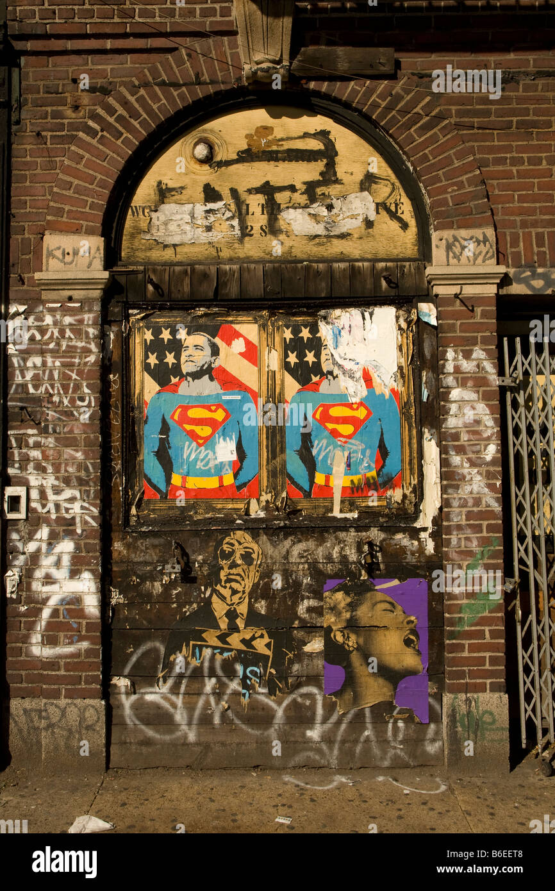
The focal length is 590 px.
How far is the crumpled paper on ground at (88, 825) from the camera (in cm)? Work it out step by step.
Opposite edges: (68, 828), (114, 826)
Actual span: about 26.4 cm
Apparent span = sqrt((114 - 68)^2 + (828 - 826)^2) = 46 px
Depth = focal length * actual span / apparent span = 590 * 26.4 / 46 = 338.6 cm
